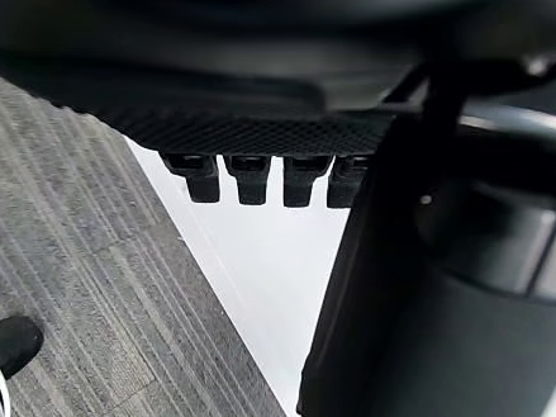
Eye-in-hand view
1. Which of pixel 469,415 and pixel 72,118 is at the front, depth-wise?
pixel 469,415
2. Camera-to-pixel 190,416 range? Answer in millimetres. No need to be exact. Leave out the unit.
546
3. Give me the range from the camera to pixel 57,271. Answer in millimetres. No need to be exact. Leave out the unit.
528
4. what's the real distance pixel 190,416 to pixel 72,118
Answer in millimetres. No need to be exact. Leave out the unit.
490
